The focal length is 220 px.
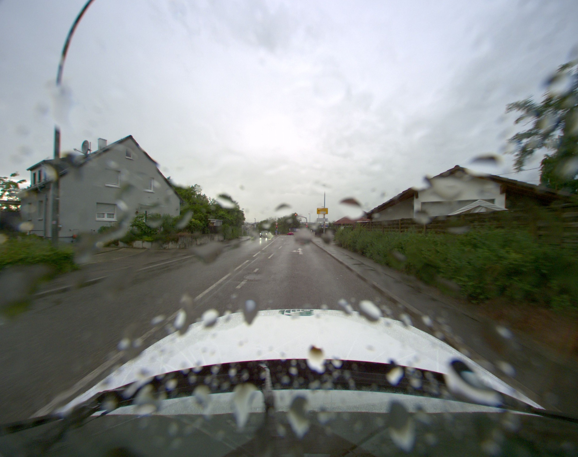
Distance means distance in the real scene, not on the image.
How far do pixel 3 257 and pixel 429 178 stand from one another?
55.5 feet

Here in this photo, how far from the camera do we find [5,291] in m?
5.06

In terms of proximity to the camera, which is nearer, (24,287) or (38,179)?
(24,287)

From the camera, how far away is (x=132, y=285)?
5.86 m

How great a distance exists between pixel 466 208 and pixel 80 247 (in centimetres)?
1383

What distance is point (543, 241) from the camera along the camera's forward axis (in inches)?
166

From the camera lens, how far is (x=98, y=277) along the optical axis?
21.3ft

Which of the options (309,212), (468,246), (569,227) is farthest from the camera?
(309,212)

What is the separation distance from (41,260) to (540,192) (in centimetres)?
1937

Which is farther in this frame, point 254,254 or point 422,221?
point 254,254

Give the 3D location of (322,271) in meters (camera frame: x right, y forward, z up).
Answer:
(1.03, 7.65, -1.54)

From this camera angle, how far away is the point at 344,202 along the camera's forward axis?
31.0 m

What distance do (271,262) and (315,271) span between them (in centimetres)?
264

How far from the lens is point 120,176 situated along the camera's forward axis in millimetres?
17241

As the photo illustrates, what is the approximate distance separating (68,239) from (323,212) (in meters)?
26.2

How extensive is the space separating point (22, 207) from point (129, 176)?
420 inches

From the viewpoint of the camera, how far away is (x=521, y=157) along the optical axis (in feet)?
12.2

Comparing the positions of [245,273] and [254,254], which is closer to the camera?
[245,273]

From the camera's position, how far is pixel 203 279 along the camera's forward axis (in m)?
6.57

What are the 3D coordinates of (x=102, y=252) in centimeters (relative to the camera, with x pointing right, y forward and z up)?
(-1020, 1155, -135)

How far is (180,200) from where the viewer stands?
21.3 m

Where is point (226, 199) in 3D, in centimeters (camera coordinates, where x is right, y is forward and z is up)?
(-1526, 4933, 629)

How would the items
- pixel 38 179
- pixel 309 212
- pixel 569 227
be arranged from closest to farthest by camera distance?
pixel 569 227 < pixel 38 179 < pixel 309 212
